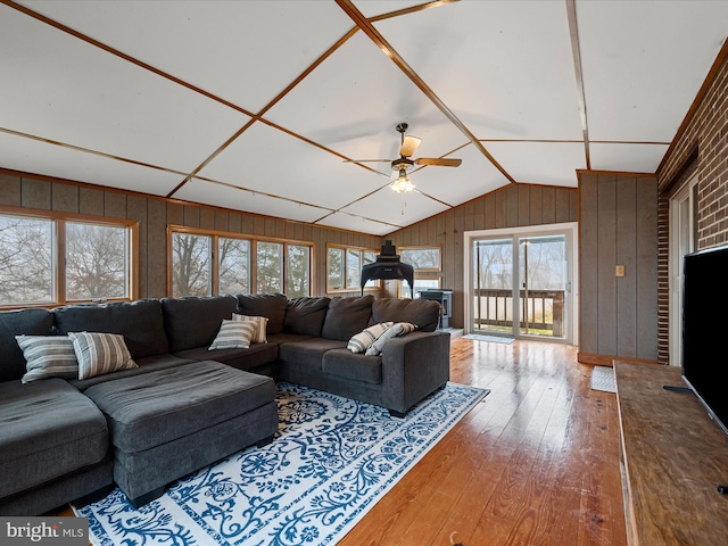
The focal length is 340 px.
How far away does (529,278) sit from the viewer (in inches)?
244

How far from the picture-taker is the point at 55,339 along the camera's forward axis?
96.3 inches

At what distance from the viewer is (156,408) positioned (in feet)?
6.09

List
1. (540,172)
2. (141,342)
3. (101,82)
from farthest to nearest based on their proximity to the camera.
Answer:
1. (540,172)
2. (141,342)
3. (101,82)

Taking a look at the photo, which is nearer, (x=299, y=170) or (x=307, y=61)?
(x=307, y=61)

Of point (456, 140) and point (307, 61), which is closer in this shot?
point (307, 61)

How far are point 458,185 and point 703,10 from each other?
4157 millimetres

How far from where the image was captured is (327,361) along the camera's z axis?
3137mm

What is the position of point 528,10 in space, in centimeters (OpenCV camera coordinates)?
(97, -155, 200)

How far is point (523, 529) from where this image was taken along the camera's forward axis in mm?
1616

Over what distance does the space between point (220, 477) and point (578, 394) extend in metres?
3.30

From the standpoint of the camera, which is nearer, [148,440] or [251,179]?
[148,440]

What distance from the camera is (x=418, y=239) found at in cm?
770

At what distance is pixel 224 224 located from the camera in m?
5.17

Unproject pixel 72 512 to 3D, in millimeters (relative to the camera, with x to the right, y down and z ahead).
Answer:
(-1494, 1226, 1732)

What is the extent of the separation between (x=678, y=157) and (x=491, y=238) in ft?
12.0

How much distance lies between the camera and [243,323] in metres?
3.52

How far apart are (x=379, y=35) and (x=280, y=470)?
2963 mm

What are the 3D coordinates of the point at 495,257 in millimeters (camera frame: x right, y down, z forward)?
(2588, -302, 6664)

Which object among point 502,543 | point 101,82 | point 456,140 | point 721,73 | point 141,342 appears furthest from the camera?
point 456,140

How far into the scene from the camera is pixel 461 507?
5.79 ft

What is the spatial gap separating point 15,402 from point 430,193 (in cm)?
562

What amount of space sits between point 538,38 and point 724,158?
130 centimetres
